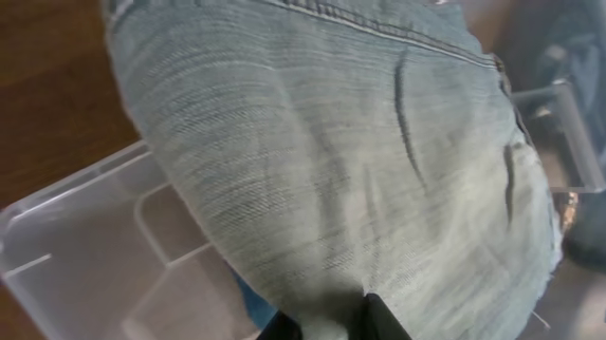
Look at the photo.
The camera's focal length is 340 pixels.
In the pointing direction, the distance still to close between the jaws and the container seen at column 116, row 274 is 18.3cm.
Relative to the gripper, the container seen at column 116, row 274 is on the left.
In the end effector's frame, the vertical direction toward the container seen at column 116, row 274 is down.
